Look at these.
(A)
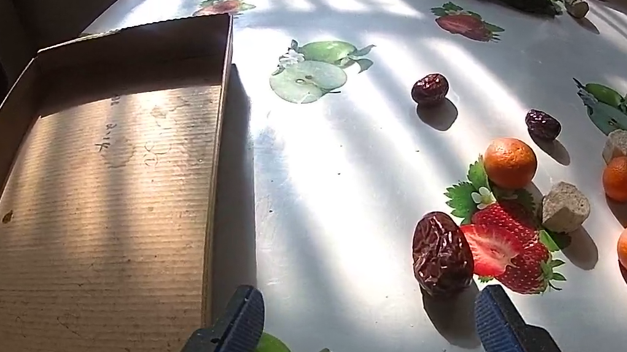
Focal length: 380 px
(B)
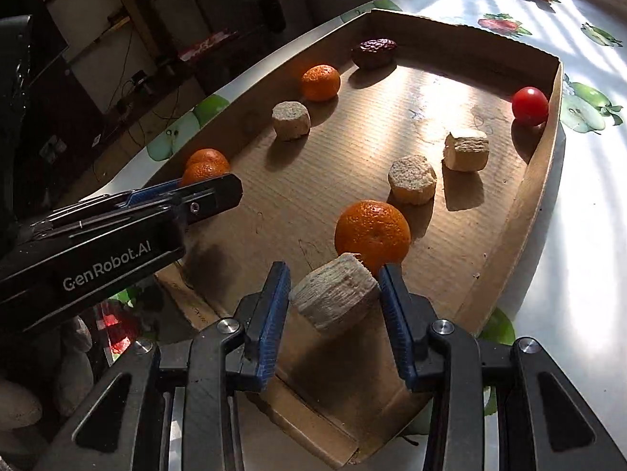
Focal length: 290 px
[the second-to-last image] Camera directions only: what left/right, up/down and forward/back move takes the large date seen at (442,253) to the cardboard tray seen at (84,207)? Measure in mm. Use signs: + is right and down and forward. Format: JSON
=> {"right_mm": -213, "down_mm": -18, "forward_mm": 21}
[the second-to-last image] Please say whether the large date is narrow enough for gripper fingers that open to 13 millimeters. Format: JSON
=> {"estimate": false}
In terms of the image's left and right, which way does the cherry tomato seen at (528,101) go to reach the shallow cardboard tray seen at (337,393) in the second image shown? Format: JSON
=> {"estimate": "left"}
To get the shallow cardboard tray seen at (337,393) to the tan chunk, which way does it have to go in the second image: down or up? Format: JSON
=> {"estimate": "up"}
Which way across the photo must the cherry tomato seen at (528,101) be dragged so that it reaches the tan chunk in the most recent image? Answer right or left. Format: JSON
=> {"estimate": "left"}
